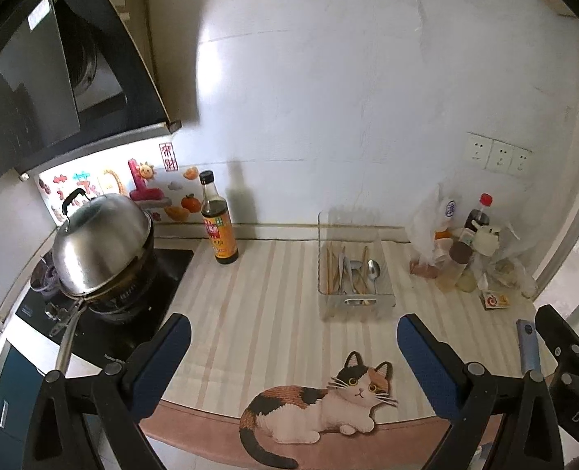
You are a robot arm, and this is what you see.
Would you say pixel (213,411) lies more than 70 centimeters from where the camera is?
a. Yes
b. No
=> b
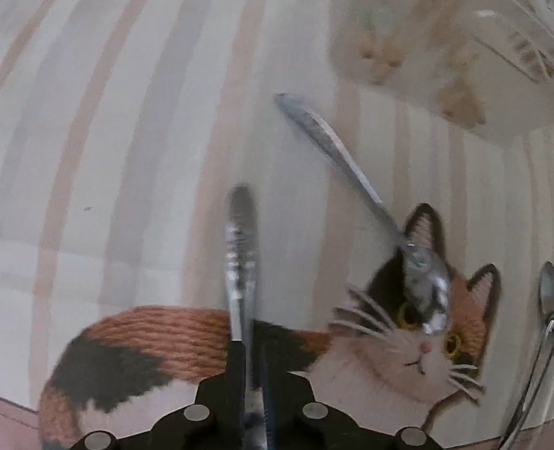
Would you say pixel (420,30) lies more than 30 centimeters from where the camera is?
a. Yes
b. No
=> b
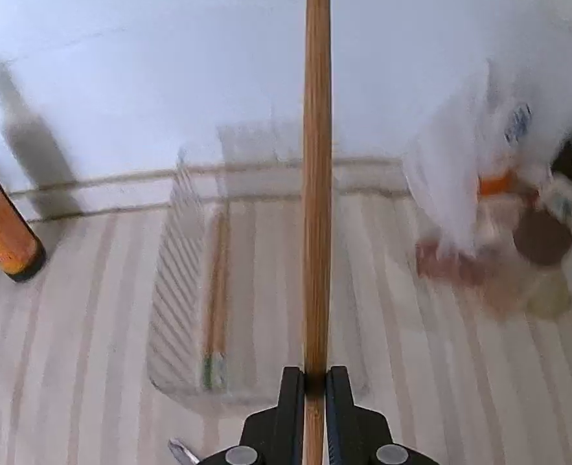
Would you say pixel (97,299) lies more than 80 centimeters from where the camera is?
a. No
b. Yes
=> a
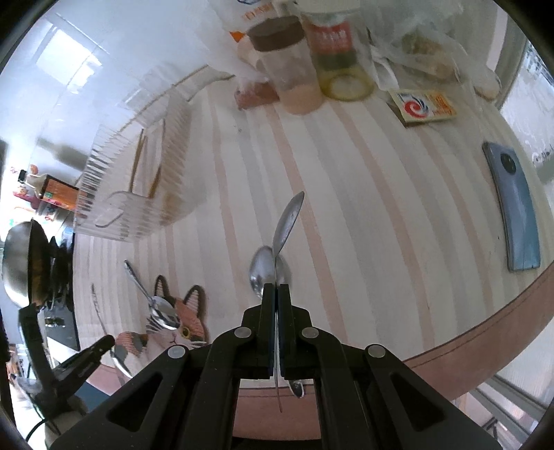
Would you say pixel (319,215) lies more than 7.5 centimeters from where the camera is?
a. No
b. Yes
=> b
